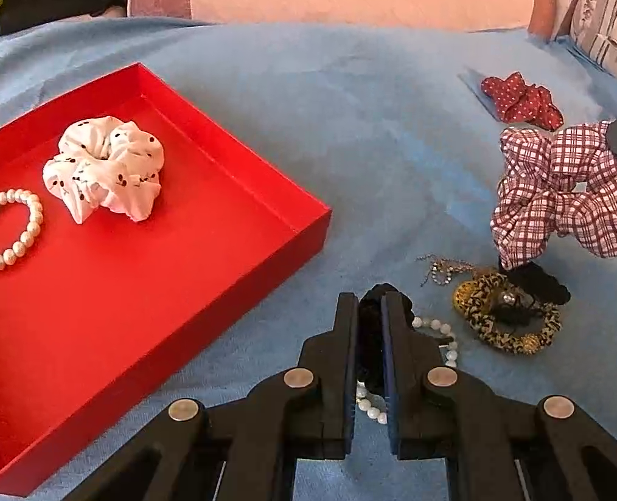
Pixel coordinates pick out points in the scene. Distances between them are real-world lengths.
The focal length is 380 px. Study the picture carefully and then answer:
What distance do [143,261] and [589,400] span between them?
277 mm

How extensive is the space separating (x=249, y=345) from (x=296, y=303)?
0.036 m

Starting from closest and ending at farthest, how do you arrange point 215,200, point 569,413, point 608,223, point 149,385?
point 569,413 → point 608,223 → point 149,385 → point 215,200

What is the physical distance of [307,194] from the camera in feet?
0.677

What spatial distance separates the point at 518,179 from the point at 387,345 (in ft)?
0.394

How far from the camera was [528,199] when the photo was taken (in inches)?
6.27

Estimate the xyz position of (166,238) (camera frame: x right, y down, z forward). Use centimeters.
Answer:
(-8.7, -0.5, 21.7)

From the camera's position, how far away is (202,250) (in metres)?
0.216

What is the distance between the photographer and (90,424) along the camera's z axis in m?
0.135

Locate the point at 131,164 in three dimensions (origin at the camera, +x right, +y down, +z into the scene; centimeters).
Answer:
(-11.2, -5.0, 21.1)

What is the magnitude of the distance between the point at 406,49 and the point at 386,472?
468 millimetres

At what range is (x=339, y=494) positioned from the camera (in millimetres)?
143

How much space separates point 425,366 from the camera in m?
0.085

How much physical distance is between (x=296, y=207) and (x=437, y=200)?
0.112 m

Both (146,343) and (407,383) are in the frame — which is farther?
(146,343)

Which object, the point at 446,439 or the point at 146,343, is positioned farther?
the point at 146,343

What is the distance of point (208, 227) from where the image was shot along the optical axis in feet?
0.743

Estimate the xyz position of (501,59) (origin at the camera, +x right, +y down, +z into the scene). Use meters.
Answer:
(0.283, -0.284, 0.451)

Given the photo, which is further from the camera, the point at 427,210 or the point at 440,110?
the point at 440,110

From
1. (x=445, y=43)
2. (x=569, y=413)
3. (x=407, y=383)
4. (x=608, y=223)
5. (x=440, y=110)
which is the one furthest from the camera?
(x=445, y=43)

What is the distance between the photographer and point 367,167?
277 mm

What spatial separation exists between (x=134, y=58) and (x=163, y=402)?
364 mm

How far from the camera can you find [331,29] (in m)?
0.449
